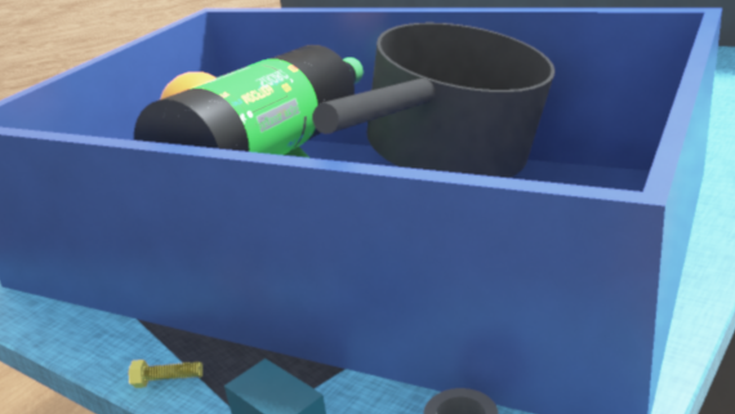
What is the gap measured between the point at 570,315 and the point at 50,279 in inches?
18.80

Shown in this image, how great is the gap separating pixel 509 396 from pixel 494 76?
1.303 ft

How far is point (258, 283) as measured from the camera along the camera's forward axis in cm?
58.5

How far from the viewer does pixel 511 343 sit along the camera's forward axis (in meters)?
0.507

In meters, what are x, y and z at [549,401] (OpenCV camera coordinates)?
(0.121, 0.129, 0.516)

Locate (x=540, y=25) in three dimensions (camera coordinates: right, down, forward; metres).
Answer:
(0.177, -0.186, 0.795)

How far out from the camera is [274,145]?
66.6 centimetres

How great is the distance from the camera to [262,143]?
0.647 metres

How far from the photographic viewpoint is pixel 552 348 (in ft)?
1.622

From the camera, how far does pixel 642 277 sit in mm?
444

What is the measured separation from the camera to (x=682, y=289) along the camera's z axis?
63.4 centimetres

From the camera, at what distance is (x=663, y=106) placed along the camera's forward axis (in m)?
0.781

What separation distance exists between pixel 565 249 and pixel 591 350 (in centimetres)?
7.2

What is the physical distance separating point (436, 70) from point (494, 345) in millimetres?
398

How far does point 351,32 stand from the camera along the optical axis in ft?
2.930

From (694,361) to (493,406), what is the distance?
0.159m

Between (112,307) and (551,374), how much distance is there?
39.2cm

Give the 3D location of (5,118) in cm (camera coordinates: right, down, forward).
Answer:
(-34.2, -8.4, 71.7)
